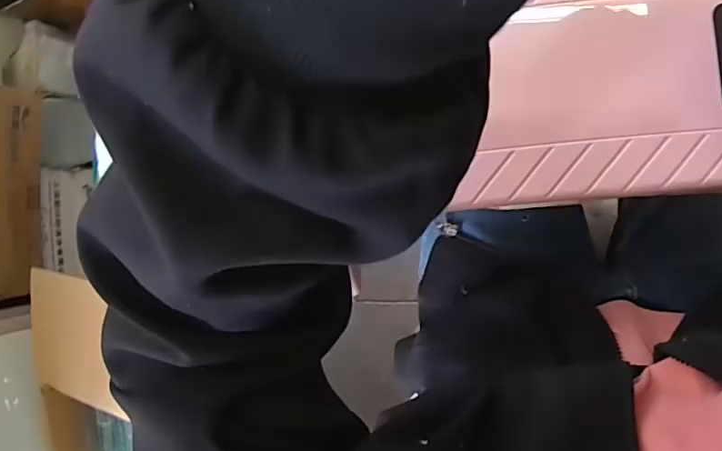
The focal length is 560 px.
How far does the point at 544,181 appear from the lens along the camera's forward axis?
10.77 inches

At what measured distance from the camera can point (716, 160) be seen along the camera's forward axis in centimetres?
23.4

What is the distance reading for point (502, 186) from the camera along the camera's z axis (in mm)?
282

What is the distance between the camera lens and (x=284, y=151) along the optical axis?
9.4 cm

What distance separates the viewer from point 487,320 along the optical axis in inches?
16.83
